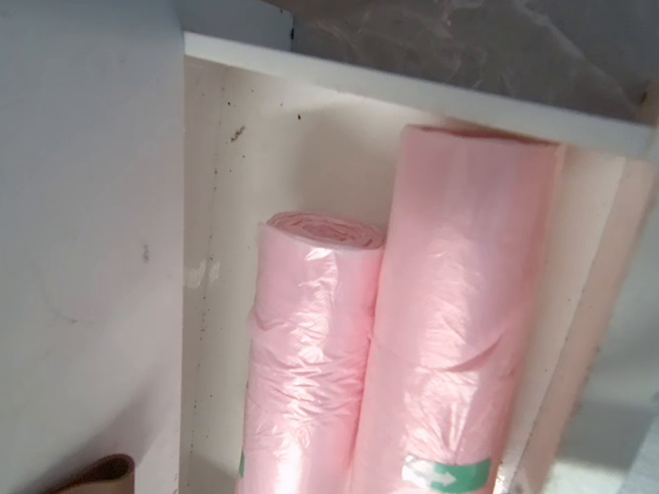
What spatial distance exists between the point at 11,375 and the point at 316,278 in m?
0.084

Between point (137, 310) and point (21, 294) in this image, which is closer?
point (21, 294)

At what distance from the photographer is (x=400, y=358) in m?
0.142

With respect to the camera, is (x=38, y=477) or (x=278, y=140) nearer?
(x=38, y=477)

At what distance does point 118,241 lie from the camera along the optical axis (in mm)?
125

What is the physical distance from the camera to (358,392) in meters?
0.168

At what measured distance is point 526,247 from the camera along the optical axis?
124 mm

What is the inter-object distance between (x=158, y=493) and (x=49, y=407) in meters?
0.063

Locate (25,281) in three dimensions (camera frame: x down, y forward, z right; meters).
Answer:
(0.008, 0.105, -0.068)

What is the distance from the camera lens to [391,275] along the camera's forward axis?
143 mm

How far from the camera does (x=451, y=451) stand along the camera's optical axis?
0.454 ft

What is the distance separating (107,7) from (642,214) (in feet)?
0.404

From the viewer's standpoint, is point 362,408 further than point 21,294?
Yes

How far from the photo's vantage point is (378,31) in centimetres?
18.1

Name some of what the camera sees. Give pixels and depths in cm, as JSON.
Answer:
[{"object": "longer pink roll", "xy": [452, 317], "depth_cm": 13.0}, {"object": "shorter pink roll", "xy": [307, 376], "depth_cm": 15.9}, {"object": "green label", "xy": [445, 476], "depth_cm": 14.1}]

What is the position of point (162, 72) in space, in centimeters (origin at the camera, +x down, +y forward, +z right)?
(-4.3, 12.8, -4.4)

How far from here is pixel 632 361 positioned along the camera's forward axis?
9.0cm

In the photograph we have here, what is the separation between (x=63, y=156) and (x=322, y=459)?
12.5cm
